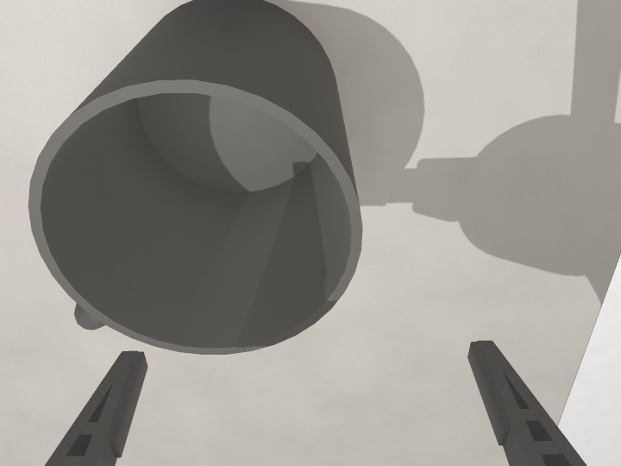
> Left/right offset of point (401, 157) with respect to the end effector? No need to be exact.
46 mm right.
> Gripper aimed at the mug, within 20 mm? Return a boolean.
False
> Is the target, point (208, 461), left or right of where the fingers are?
Left.
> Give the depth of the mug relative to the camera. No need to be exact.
Around 244 mm.
